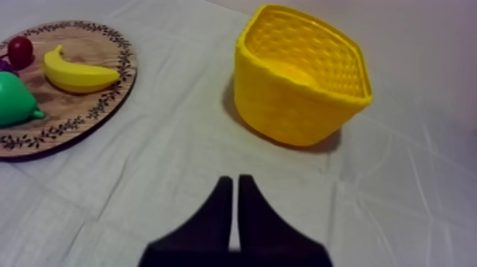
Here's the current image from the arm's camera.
Were the banana exchanged with an item placed at the very middle of the picture, in which direction, left or right, would the banana be carried? -> right
To get the banana more centred, should the arm rotate the camera a bit right? -> no
